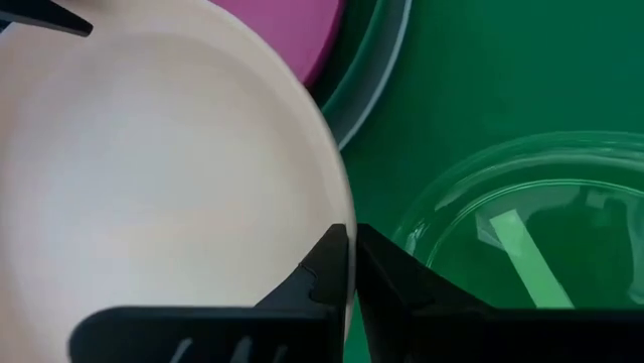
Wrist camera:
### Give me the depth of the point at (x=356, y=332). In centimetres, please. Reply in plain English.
The distance from the camera to the point at (x=356, y=332) is 18.4 centimetres.

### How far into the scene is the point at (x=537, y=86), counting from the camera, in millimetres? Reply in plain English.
The point at (x=537, y=86) lies at roughly 149 millimetres from the camera.

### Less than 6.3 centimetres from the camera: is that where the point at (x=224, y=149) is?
no

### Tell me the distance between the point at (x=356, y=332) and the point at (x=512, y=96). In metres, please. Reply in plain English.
The point at (x=512, y=96) lies at a distance from the point at (x=356, y=332) of about 0.148 metres.

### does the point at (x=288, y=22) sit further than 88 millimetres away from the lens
yes

